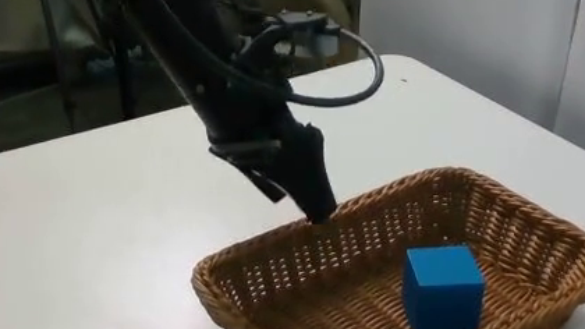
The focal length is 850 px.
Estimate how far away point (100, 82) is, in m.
2.81
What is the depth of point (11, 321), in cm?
69.4
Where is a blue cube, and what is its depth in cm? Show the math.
Location: (442, 276)
Opposite edges: (403, 295), (483, 290)
Apparent span = √((483 - 403)² + (295 - 290)²) = 80 px
True span ≈ 6.2 cm
Distance from the camera = focal length × true span / apparent span = 850 × 6.2 / 80 = 65.9 cm
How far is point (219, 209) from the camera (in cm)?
82.7
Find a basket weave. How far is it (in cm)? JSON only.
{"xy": [305, 300], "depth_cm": 69.7}
